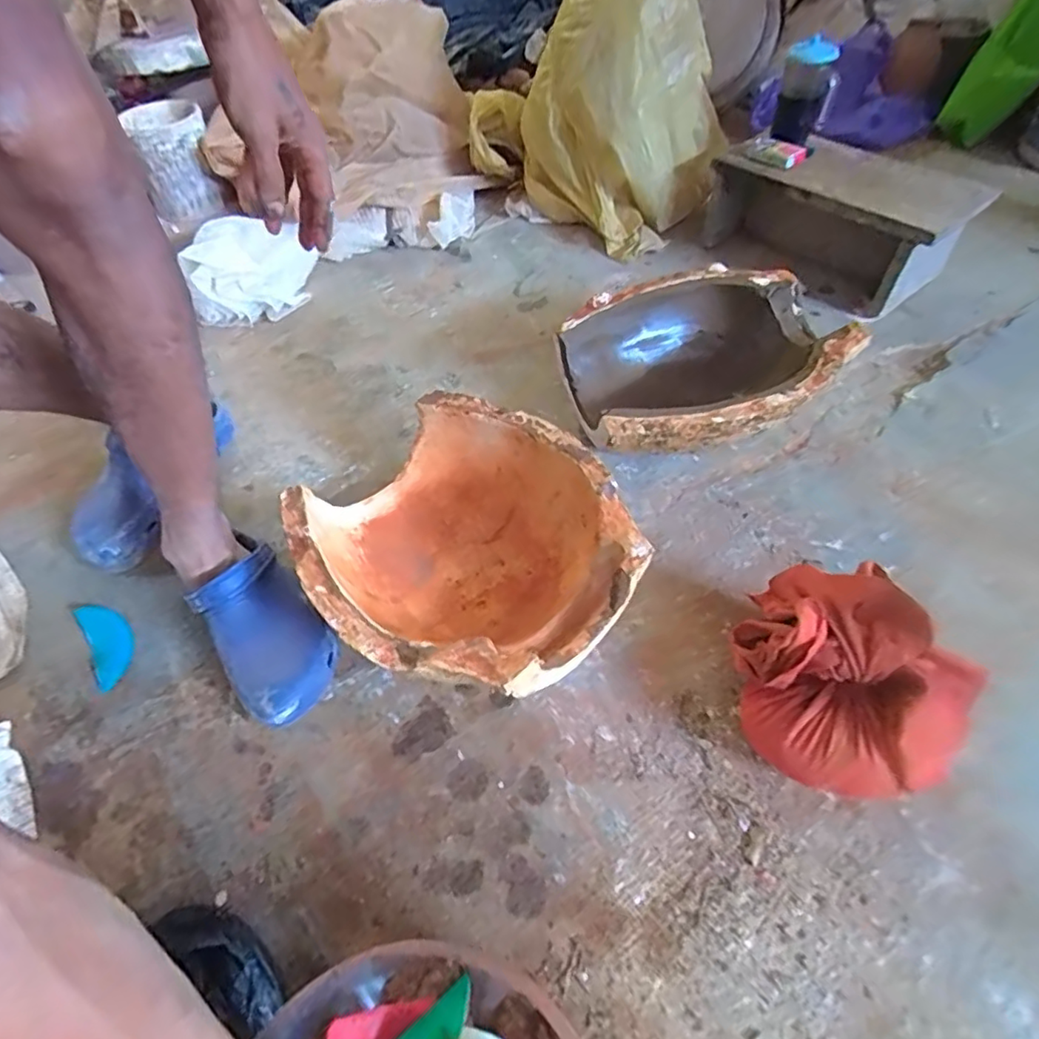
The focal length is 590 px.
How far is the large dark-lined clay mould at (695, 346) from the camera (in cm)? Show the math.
Edges: (573, 408), (866, 330)
Actual span ≈ 41.0 cm
Span in pixels = √((866 - 573)² + (408 - 330)²) = 303 px
Distance = focal length × actual span / span in pixels = 590 × 41.0 / 303 = 79.8 cm
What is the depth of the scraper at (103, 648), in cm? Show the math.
Edges: (81, 605), (110, 691)
Actual span ≈ 10.4 cm
Span in pixels = √((110 - 81)² + (691 - 605)²) = 91 px
Distance = focal length × actual span / span in pixels = 590 × 10.4 / 91 = 67.4 cm
